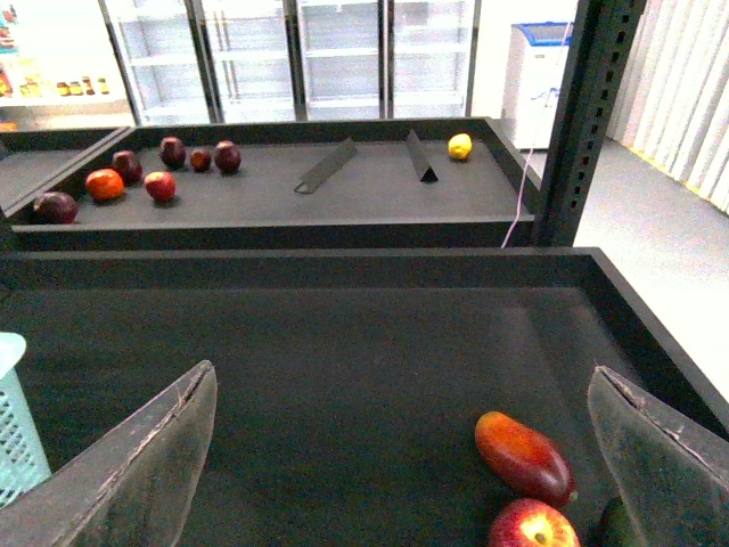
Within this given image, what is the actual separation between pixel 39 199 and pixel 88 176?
0.739ft

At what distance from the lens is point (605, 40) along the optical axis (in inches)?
24.40

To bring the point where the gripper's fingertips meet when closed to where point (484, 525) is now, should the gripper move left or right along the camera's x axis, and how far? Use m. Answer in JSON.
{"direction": "right", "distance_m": 0.115}

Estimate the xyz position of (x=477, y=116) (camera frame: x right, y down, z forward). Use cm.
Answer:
(37.9, -54.3, 151.3)

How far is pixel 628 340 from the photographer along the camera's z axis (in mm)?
671

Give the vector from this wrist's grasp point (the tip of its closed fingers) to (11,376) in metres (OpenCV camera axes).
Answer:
(-0.330, 0.067, 0.310)

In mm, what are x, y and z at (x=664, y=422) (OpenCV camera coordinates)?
(53, 25, 80)

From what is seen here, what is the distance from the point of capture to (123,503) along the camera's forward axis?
6.7cm

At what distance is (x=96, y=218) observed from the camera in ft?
3.529

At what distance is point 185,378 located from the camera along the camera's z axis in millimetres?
90

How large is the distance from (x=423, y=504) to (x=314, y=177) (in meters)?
0.925

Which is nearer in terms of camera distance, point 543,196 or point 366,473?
point 366,473

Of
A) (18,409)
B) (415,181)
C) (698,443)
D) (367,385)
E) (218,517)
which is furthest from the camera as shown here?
(415,181)

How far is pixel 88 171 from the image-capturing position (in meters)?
1.212

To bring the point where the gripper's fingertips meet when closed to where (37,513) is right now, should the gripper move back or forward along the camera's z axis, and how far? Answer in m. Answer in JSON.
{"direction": "back", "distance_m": 0.041}

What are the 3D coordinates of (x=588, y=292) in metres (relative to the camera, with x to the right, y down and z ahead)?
(0.391, 0.023, 0.789)

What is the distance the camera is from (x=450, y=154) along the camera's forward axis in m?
1.387

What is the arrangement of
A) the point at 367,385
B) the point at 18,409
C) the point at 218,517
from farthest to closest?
the point at 367,385, the point at 218,517, the point at 18,409

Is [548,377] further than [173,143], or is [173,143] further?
[173,143]

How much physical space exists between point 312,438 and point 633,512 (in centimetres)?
51.1

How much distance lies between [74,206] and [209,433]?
1.156 m

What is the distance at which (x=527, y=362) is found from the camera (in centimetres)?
66.6

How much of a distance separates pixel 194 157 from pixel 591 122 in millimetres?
1060

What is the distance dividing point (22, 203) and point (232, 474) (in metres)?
0.877

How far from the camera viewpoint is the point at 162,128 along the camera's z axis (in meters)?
1.486

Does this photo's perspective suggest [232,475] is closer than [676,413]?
No

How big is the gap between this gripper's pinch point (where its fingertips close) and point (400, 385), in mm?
546
